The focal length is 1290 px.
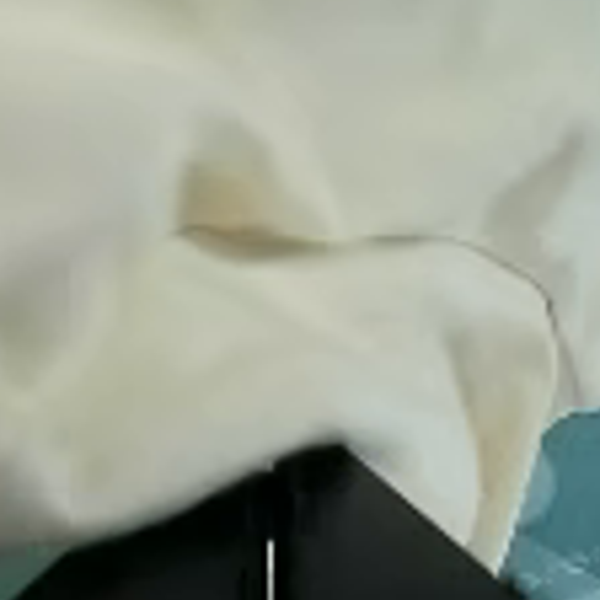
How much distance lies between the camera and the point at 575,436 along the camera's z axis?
13.68 inches

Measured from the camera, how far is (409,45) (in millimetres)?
203

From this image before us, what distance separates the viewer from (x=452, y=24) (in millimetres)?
208

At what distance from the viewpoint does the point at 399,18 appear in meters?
0.197

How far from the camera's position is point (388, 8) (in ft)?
0.636

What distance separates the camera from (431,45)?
207 mm

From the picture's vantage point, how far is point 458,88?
21.4 centimetres
